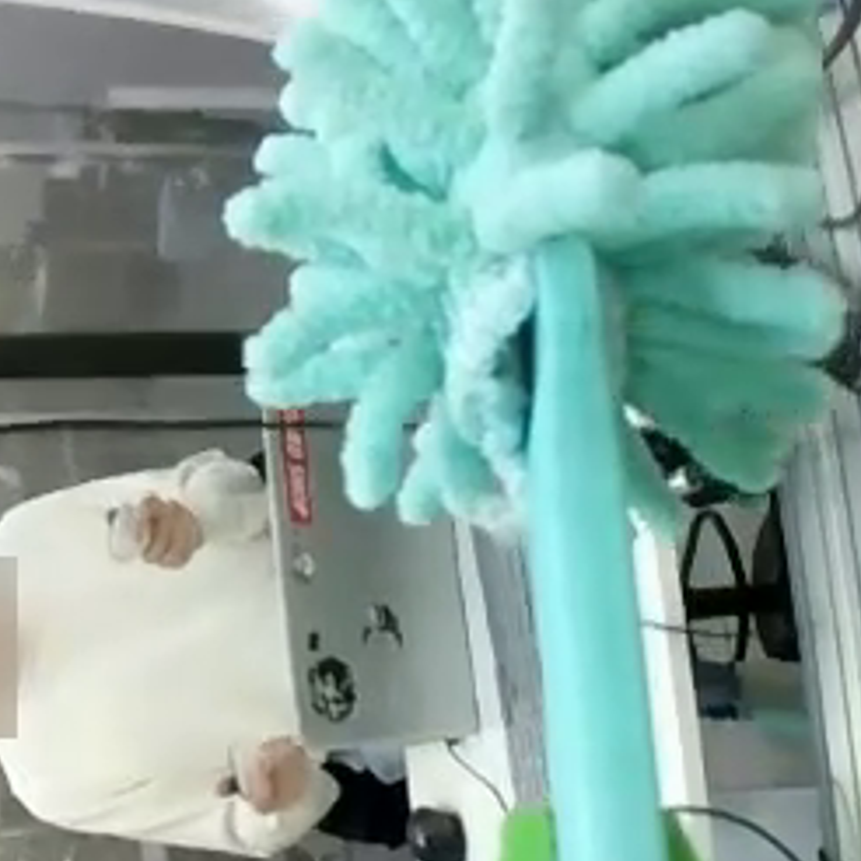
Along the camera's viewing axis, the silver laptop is 1036mm out.
